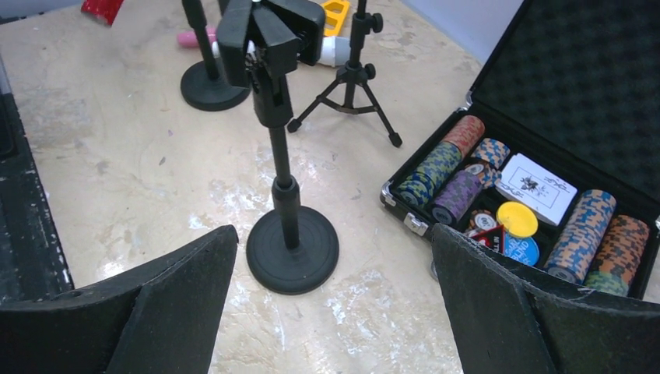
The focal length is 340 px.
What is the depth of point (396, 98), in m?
0.555
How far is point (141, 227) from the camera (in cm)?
41.0
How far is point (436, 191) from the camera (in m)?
0.427
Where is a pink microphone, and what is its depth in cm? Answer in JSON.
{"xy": [186, 39], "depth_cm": 56.9}
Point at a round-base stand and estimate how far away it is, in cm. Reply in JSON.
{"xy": [289, 270], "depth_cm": 37.6}
